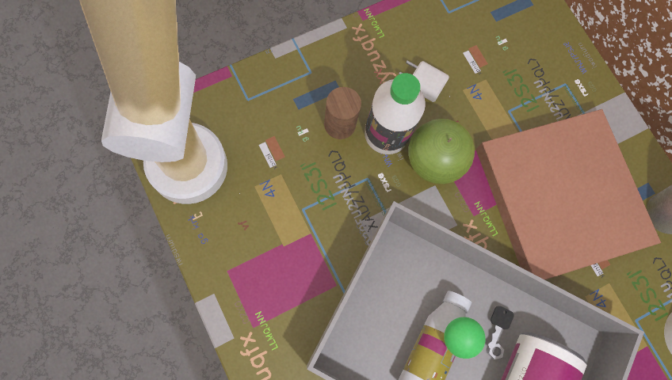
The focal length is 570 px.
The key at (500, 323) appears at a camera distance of 0.659 meters.
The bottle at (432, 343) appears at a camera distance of 0.619 meters.
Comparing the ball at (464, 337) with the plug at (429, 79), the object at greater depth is the plug.
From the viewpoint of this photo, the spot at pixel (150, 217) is 1.336 meters away.
